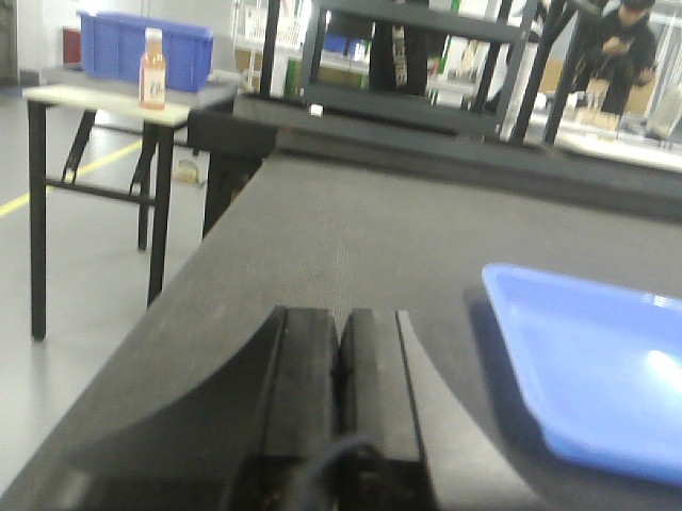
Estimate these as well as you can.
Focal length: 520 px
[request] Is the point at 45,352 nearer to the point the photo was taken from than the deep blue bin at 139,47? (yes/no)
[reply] no
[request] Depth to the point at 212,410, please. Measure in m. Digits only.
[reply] 0.076
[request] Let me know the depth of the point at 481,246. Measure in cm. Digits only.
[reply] 67.6
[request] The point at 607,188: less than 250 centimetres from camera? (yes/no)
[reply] yes
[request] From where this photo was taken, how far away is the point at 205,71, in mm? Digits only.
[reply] 1419
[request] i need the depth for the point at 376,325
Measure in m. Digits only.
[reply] 0.108
